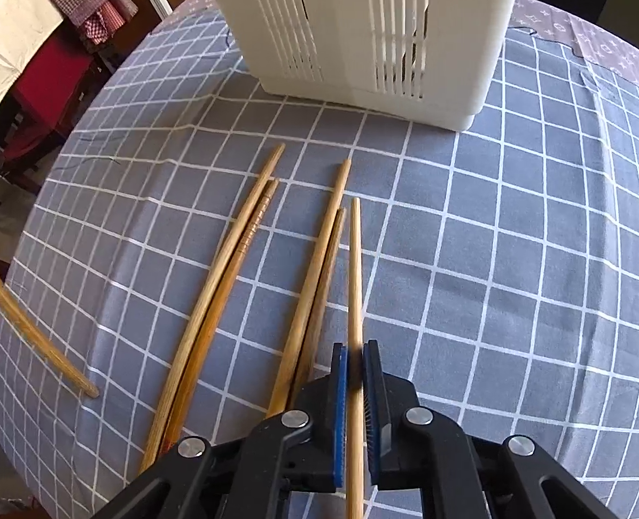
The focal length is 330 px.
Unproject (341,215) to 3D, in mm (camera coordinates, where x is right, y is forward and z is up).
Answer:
(10, 156, 21)

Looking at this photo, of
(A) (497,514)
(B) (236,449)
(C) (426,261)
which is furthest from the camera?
(C) (426,261)

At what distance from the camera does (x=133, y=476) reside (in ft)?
0.446

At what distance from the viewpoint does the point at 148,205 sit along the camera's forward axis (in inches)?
7.32

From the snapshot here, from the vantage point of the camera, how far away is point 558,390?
111 millimetres

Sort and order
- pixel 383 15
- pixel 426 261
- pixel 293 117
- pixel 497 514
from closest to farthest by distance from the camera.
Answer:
pixel 497 514
pixel 383 15
pixel 426 261
pixel 293 117

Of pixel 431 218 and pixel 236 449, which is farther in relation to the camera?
pixel 431 218

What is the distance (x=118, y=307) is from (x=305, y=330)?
0.117m

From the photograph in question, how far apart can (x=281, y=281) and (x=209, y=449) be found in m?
0.093

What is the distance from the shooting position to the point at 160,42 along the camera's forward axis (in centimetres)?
26.4

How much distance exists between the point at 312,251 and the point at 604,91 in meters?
0.248

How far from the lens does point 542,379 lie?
11.5 cm

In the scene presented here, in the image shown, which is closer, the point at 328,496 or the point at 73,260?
the point at 328,496

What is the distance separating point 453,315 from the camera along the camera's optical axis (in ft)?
0.436

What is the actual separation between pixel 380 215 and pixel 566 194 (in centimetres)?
10.4

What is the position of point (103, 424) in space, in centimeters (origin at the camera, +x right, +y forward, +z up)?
(-13.4, 14.9, -9.6)

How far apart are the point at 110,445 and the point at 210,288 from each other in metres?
0.121

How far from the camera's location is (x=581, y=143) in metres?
0.143

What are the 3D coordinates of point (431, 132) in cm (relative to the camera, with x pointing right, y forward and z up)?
(6.0, 16.3, 7.0)

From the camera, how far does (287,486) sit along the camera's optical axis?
0.208ft

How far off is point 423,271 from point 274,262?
70 millimetres

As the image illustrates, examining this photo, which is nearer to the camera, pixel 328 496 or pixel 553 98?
pixel 328 496

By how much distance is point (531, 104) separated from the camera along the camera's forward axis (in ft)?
0.517
